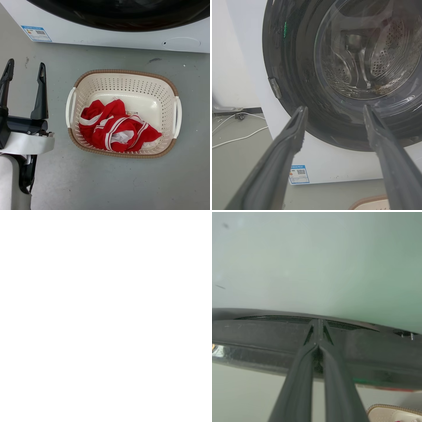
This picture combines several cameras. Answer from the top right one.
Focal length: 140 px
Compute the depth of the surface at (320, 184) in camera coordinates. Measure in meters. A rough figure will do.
about 0.58 m

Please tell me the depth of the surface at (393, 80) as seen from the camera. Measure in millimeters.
about 378 mm

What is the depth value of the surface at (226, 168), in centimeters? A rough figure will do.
about 75 cm

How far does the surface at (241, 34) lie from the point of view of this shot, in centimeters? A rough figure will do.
about 31 cm

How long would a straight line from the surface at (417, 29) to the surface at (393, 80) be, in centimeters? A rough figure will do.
about 14 cm

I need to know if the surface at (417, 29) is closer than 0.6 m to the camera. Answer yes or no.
yes

